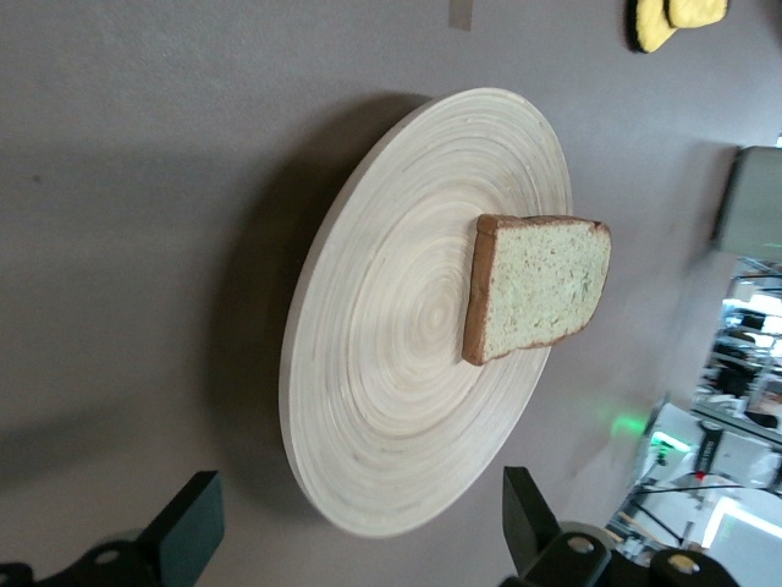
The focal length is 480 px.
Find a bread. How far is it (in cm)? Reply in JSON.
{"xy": [539, 265], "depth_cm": 36.9}
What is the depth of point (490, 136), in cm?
30.4
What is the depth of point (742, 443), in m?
1.090
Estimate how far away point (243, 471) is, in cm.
26.4
